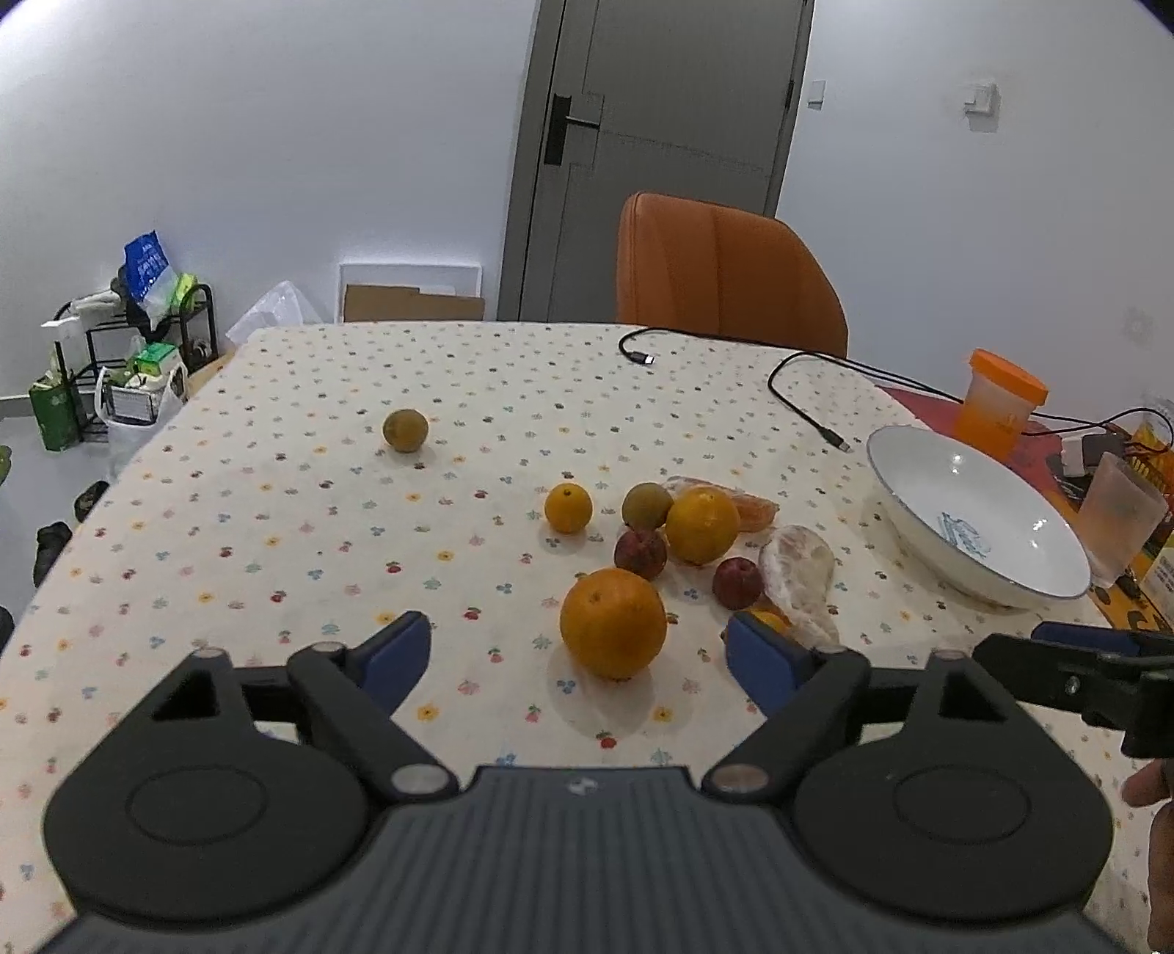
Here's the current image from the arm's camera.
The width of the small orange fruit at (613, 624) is 4.2 cm.
